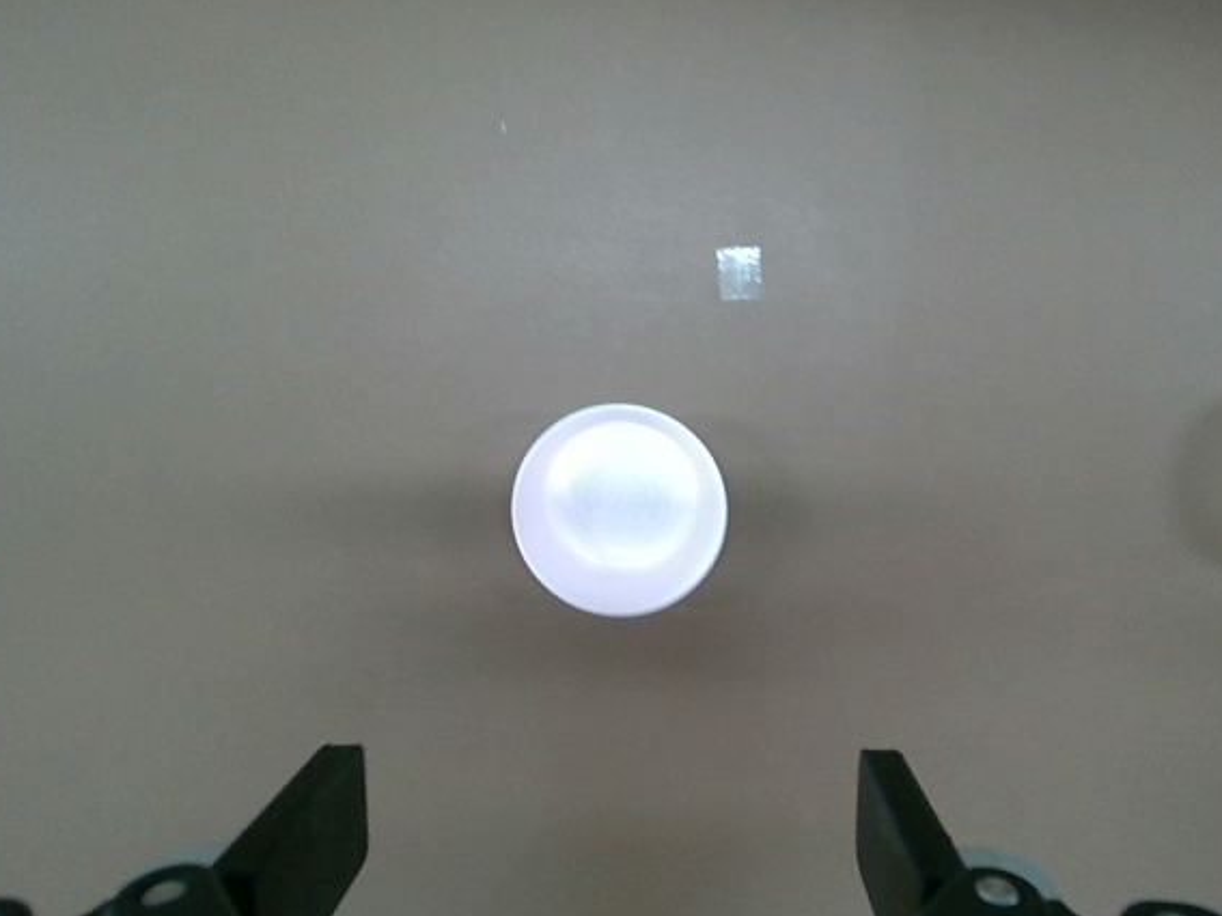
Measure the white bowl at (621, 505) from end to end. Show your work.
Real size ≈ 12.4 cm
Edge pixels: (511, 509), (725, 509)
Apparent size = 725 - 511 = 214 px
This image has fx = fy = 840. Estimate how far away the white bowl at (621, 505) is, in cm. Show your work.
Distance from the camera = focal length * real size / apparent size = 840 * 12.4 / 214 = 48.7 cm
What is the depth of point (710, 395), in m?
0.505
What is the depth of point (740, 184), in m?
0.488
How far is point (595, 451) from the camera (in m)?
0.504
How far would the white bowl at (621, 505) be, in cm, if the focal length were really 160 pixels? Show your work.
Distance from the camera = focal length * real size / apparent size = 160 * 12.4 / 214 = 9.3 cm
